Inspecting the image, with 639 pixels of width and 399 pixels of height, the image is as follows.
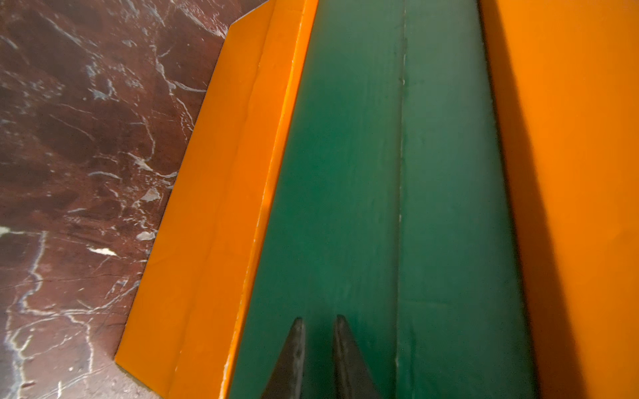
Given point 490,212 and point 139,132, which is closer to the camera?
point 490,212

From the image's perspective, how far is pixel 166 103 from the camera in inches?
7.97

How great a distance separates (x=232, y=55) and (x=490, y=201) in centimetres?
26.1

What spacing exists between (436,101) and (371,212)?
6.0 centimetres

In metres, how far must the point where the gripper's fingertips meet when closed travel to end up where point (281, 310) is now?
0.024

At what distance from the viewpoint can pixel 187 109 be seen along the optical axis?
21.9 centimetres

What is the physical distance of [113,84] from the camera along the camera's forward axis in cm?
17.0

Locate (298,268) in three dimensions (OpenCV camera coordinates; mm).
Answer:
(-10, 33, 115)

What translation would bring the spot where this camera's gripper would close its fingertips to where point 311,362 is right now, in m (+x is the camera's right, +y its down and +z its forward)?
(-0.003, 0.014, -0.002)

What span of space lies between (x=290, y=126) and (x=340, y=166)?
54 mm

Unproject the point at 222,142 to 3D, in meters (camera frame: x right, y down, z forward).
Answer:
(-0.080, -0.043, 0.186)

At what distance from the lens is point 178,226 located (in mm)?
177

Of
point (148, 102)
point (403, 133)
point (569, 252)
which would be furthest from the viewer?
point (148, 102)

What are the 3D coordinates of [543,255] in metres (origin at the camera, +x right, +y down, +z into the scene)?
(0.073, 0.017, 0.072)

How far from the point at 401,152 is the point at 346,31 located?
0.353ft

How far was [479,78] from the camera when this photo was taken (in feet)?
0.339

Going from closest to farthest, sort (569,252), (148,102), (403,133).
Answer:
(569,252), (403,133), (148,102)

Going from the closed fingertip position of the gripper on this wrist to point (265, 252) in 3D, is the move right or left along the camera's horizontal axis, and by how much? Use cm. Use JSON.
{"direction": "left", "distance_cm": 3.1}

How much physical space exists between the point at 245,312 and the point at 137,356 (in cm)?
9.7

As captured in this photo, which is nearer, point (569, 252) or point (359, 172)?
point (569, 252)

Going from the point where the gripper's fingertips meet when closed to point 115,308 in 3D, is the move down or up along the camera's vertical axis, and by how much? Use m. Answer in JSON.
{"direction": "down", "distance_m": 0.026}

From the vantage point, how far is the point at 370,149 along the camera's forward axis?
0.385 feet

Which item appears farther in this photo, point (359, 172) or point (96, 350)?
point (96, 350)

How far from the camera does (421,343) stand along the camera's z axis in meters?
0.079

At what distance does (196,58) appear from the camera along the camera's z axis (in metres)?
0.229

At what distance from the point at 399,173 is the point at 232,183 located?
0.114 m

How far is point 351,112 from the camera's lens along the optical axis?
133mm
